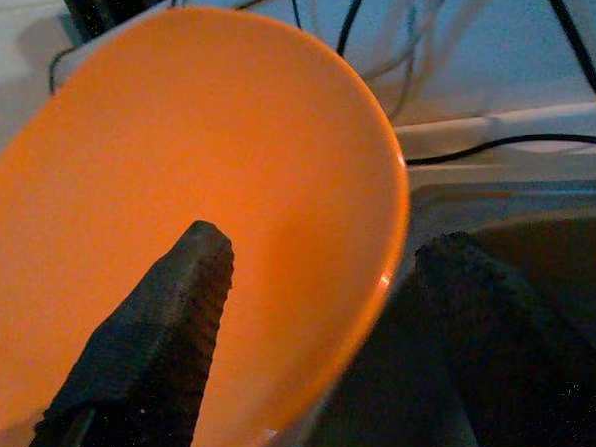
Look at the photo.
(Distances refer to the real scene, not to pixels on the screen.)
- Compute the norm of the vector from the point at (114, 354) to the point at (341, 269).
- approx. 75 mm
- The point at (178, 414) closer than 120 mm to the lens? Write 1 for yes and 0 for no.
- 1
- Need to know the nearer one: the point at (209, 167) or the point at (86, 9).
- the point at (209, 167)
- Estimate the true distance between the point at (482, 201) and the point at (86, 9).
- approx. 667 mm
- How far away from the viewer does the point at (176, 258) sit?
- approx. 81 mm
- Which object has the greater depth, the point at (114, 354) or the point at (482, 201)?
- the point at (482, 201)
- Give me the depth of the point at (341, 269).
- approx. 123 mm
